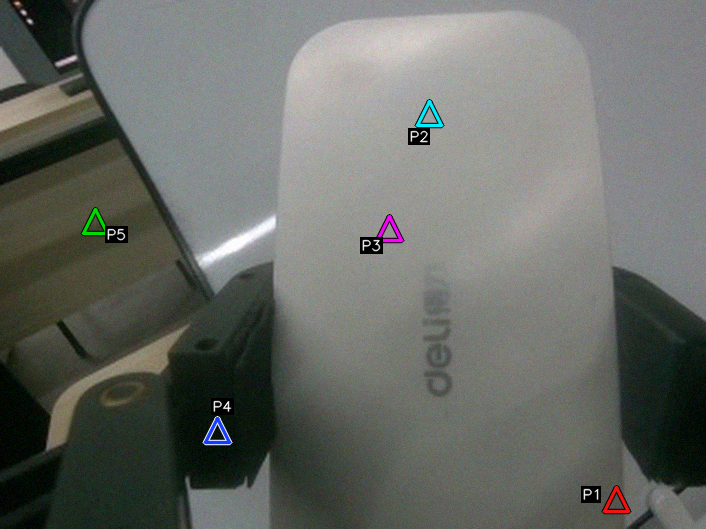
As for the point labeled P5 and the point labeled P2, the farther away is the point labeled P5.
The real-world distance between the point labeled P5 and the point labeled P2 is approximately 55.4 inches.
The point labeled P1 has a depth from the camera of 3.1 inches.
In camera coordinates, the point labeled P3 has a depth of 3.5 inches.
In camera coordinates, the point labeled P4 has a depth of 2.8 inches.
